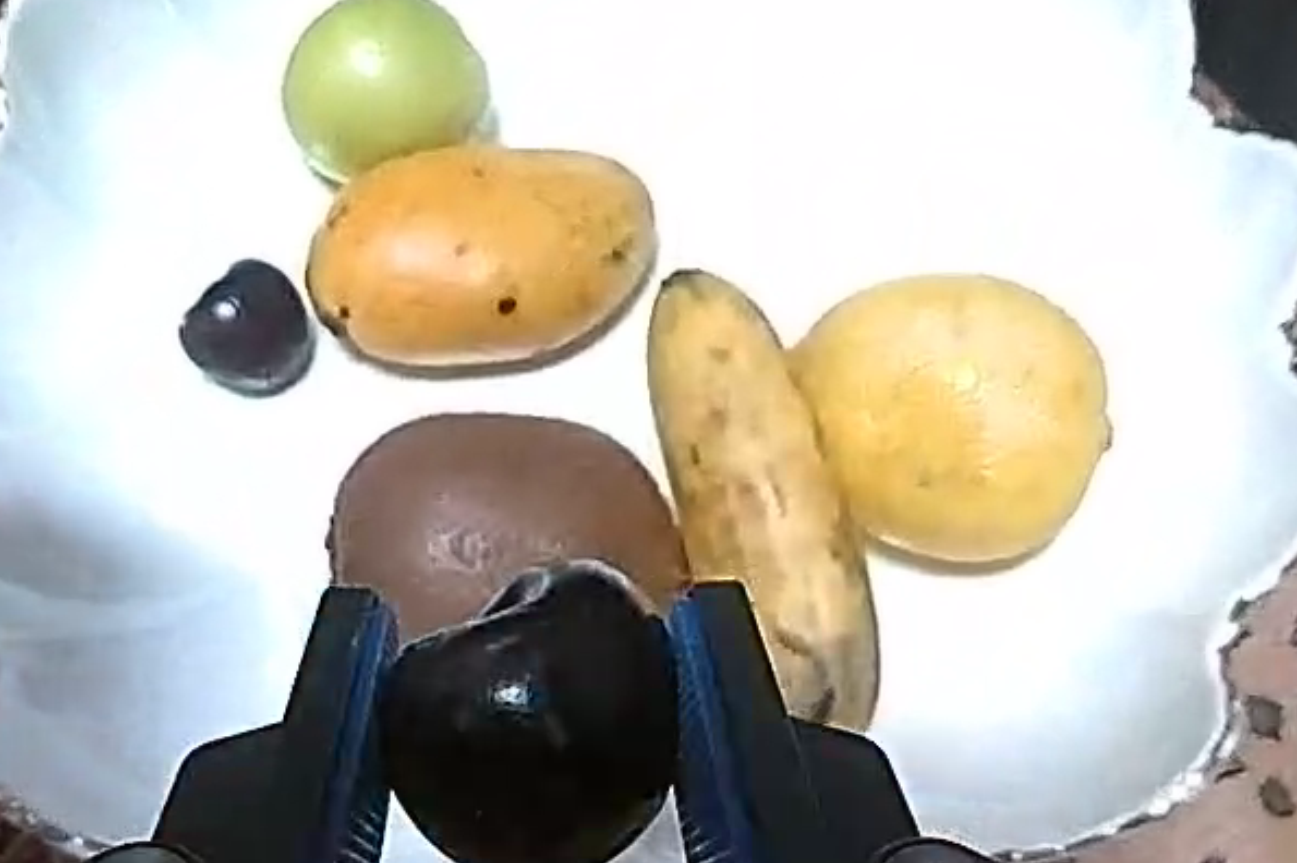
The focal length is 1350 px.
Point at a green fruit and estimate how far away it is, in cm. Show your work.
Position in the image: (380, 75)
Edge pixels: (285, 109), (471, 47)
Size in pixels = √((471 - 285)² + (109 - 47)²) = 196 px
Actual size ≈ 4.4 cm
Distance from the camera = focal length · actual size / size in pixels = 1350 · 4.4 / 196 = 30.3 cm
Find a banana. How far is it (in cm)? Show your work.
Position in the image: (744, 458)
Edge pixels: (680, 533), (832, 474)
Size in pixels = √((832 - 680)² + (533 - 474)²) = 163 px
Actual size ≈ 2.8 cm
Distance from the camera = focal length · actual size / size in pixels = 1350 · 2.8 / 163 = 23.2 cm
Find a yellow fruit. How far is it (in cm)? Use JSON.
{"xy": [962, 408], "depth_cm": 22.5}
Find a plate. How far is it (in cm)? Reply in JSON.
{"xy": [840, 64], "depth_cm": 31.3}
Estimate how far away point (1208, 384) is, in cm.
23.1
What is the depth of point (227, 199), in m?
0.32
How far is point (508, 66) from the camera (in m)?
0.33
